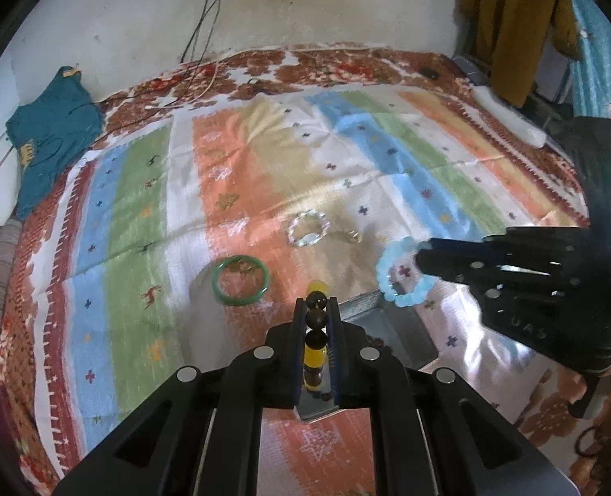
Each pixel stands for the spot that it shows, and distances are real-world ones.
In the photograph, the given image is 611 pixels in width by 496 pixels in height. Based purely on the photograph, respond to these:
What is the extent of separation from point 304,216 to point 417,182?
0.230 meters

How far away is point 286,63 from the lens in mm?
709

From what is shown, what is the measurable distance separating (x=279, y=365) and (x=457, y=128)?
816 mm

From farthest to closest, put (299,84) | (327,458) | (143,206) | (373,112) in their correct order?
(299,84)
(373,112)
(143,206)
(327,458)

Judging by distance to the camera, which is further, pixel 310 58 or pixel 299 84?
pixel 310 58

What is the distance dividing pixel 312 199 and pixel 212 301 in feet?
0.696

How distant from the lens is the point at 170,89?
0.624m

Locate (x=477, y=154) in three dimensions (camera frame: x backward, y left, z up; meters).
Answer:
(-0.518, -0.465, 0.255)

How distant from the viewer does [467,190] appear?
1.393 feet

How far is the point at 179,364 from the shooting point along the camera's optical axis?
234 mm

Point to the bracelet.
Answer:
[401, 277]

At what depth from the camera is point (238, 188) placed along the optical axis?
39.6 centimetres

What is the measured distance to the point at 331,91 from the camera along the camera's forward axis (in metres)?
0.642

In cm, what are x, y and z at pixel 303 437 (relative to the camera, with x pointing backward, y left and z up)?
(-19.8, 0.4, -19.4)

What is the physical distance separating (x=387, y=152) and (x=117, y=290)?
544 mm

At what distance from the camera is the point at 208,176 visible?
408mm

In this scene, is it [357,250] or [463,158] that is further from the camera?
[463,158]

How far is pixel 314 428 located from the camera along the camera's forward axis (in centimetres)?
20.5
